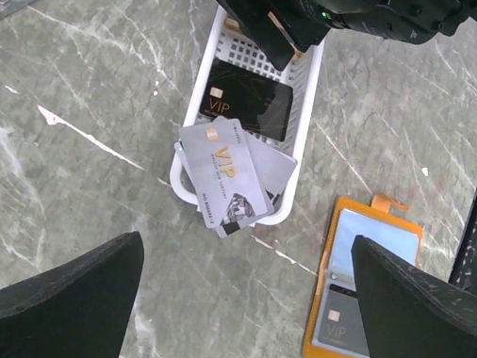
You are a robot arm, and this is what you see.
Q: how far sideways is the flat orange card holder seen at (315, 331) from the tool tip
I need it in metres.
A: 0.053 m to the right
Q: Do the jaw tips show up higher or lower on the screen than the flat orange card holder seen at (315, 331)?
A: higher
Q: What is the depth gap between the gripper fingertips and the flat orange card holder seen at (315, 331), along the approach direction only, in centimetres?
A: about 5.8 cm
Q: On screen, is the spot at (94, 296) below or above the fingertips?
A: below
